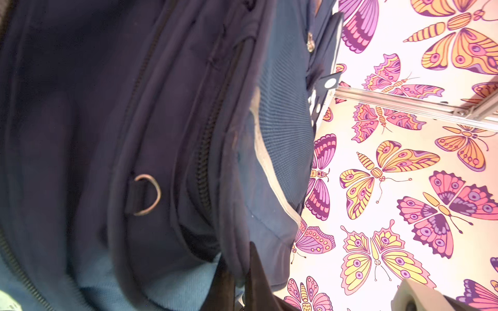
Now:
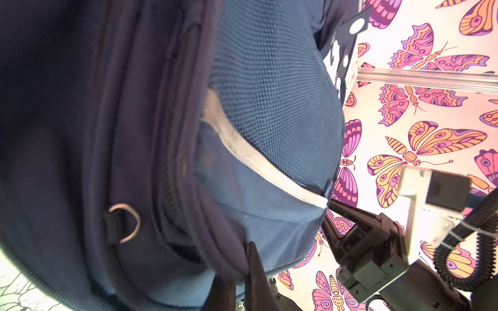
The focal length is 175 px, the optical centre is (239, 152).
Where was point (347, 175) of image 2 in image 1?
[321, 187]
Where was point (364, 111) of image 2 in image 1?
[339, 126]
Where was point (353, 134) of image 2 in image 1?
[328, 147]
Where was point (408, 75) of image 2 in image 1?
[378, 97]
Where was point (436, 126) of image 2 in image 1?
[399, 146]
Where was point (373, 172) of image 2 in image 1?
[344, 185]
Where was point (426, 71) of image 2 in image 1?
[393, 96]
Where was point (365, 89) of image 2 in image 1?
[341, 105]
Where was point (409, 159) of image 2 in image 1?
[376, 175]
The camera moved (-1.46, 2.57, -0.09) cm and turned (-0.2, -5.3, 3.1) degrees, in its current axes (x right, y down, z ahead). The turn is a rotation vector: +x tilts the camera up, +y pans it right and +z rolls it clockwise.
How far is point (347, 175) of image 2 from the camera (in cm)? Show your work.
In image 1: (321, 187)
Lens distortion: small
With the camera's turn undone = (321, 187) rotated by (0.2, 5.3, -3.1) degrees = (344, 183)
Disparity in y = 183 - 175 = 8 px, too small to triangulate
Estimated depth ≈ 67.0 cm
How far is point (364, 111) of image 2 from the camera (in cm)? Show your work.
In image 1: (339, 126)
Lens distortion: small
With the camera's turn undone = (339, 126) rotated by (0.2, 5.3, -3.1) degrees = (360, 118)
Disparity in y = 118 - 111 = 7 px, too small to triangulate
Estimated depth ≈ 69.3 cm
